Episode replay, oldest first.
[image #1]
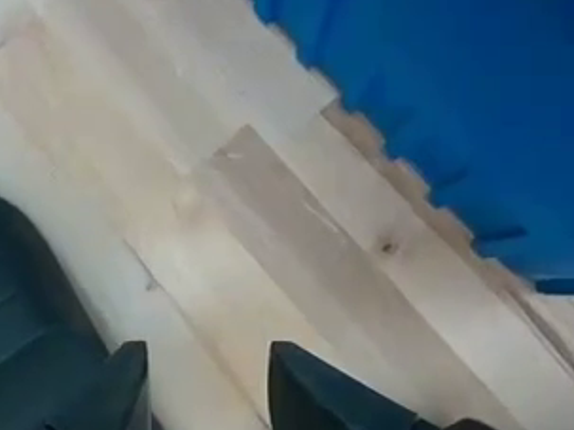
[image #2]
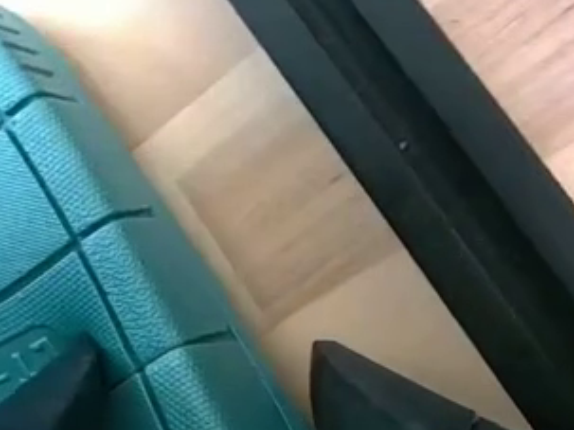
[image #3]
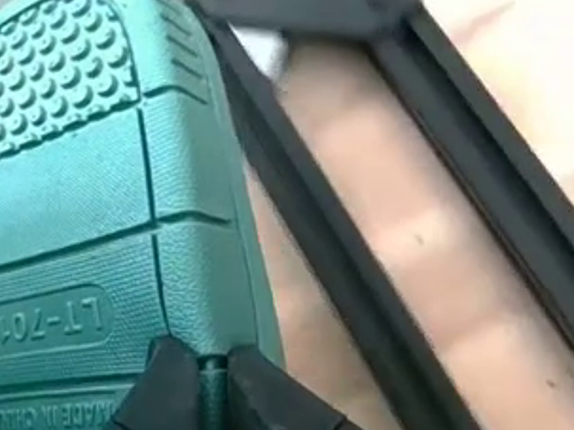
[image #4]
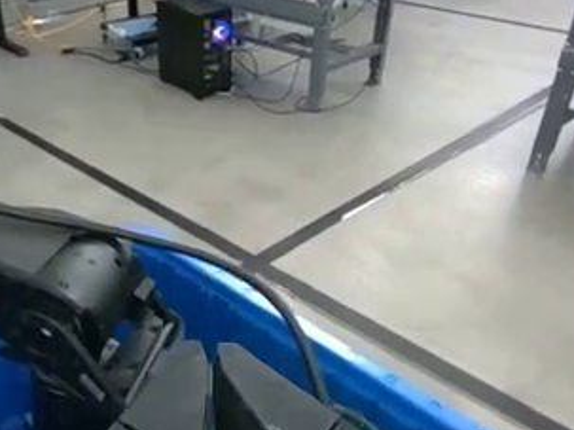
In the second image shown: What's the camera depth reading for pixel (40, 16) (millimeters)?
Roughly 119 mm.
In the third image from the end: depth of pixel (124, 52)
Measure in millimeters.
Roughly 115 mm.
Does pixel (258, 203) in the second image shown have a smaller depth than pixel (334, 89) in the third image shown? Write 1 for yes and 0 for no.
1
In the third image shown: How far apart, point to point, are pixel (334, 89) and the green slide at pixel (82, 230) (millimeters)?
Roughly 134 mm.
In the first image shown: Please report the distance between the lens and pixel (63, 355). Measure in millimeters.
Roughly 253 mm.
